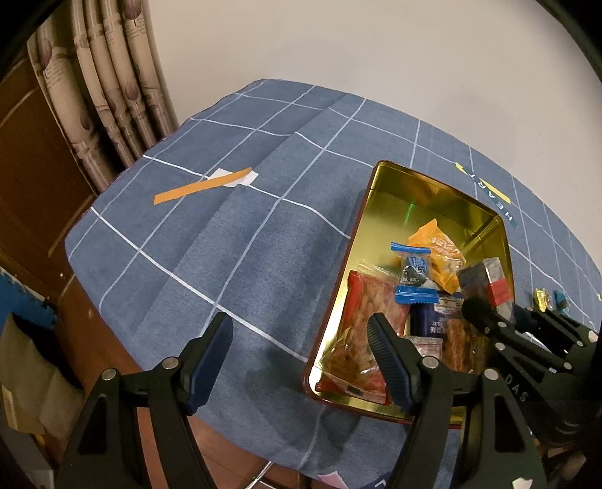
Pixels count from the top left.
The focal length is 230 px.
What's the camera-distance offset of the point at (182,101) beyond the point at (344,344)? (in centimetres) Return JSON.
Answer:
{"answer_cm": 50.8}
Camera-to-blue cloth seen at (233,241) range? (in centimetres) Return JSON.
Answer:
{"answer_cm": 21.8}
With the point at (345,445) as zero, what's the depth of the point at (127,330)? (in centimetres) Return JSON.
Answer:
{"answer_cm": 3.7}
The point at (294,213) further away than the point at (398,305)? Return JSON.
Answer:
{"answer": true}
Where along the depth axis is the point at (115,254), counting from the camera? (in centimetres) Return JSON.
Answer:
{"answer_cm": 21.5}
I'm wondering how far the blue cloth seen at (233,241) is from the point at (345,445). (in centimetres) Return JSON.
Answer:
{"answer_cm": 20.9}
